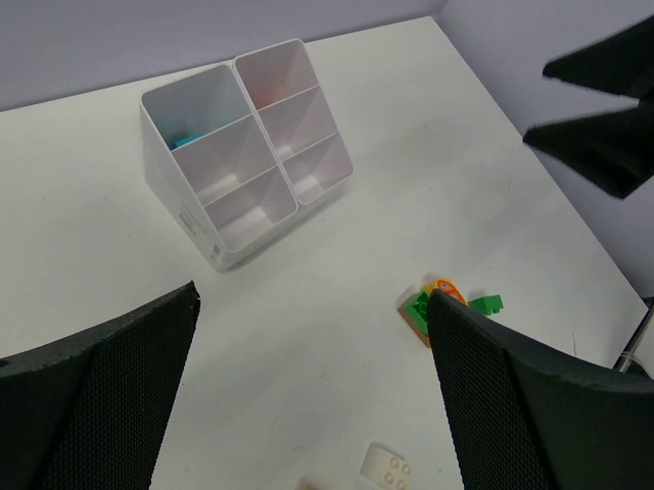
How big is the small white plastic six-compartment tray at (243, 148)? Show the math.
True size ≈ 21.4 cm
Opposite edges: (155, 193), (333, 121)
Size in pixels = √((333 - 155)² + (193 - 121)²) = 192 px
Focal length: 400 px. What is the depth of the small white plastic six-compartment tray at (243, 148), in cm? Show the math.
Distance from the camera = focal length · true size / size in pixels = 400 · 21.4 / 192 = 44.6 cm
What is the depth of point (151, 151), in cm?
37.4
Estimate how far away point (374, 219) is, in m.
0.55
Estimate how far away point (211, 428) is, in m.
0.38
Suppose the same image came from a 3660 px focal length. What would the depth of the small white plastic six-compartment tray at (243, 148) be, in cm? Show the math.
Distance from the camera = focal length · true size / size in pixels = 3660 · 21.4 / 192 = 407.9 cm
